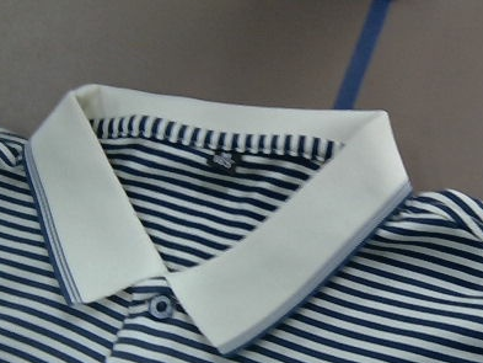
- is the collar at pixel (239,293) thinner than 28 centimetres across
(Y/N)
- Y
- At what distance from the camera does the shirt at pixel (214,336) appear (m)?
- 0.244 metres
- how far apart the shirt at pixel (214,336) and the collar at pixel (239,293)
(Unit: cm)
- 2.2 centimetres
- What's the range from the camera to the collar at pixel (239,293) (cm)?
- 25.2 centimetres
